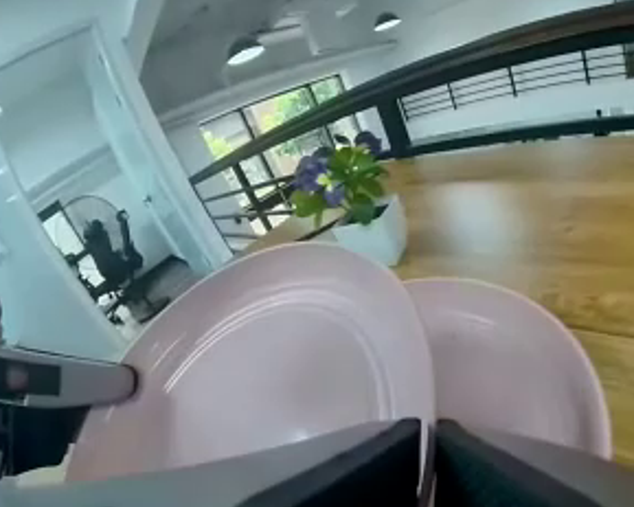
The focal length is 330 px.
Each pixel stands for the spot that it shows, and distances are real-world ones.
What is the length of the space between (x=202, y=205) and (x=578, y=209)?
267.7cm

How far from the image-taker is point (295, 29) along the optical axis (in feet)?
16.087

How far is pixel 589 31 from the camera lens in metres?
0.395

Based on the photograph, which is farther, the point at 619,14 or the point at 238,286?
the point at 619,14

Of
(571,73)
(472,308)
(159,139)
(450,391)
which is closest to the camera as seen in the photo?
(450,391)

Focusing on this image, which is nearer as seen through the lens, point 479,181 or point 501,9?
point 479,181

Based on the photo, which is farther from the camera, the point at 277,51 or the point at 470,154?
the point at 277,51

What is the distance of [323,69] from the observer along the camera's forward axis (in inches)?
216.27

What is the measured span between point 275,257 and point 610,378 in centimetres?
22.5

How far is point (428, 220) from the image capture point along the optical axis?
0.437m

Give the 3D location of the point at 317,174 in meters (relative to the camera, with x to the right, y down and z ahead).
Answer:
(-0.002, -0.084, 0.358)

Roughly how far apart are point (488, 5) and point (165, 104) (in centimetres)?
524.5

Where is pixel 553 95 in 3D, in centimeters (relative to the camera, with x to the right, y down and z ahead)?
(368.9, -271.5, 417.5)

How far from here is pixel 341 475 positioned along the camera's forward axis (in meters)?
0.071

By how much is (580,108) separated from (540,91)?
0.789 metres

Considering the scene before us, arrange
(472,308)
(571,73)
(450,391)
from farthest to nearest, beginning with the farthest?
(571,73) → (472,308) → (450,391)

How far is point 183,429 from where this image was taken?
0.204 meters

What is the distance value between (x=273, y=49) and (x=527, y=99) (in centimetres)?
431.8

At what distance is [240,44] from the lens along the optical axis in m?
4.163

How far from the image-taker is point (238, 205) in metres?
3.681

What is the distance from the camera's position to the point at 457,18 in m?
4.782

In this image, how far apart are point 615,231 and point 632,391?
0.183 meters

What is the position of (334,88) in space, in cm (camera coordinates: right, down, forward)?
(20.9, -321.5, 624.2)
